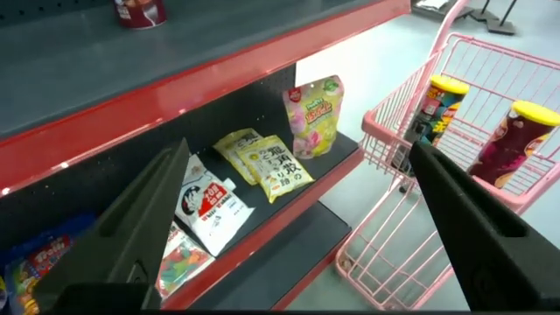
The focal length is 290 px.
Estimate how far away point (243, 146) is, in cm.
76.0
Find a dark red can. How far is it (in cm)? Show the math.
Position in the image: (141, 13)
Edge pixels: (117, 14), (165, 14)
Size in pixels = 165 − 117 = 48 px
Real size ≈ 6.1 cm
Depth = focal length × real size / size in pixels = 290 × 6.1 / 48 = 36.9 cm
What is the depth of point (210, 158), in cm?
75.4
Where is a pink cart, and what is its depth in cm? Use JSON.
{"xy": [395, 272], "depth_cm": 98.5}
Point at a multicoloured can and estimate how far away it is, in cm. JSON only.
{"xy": [526, 127], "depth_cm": 44.4}
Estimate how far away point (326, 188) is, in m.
0.726
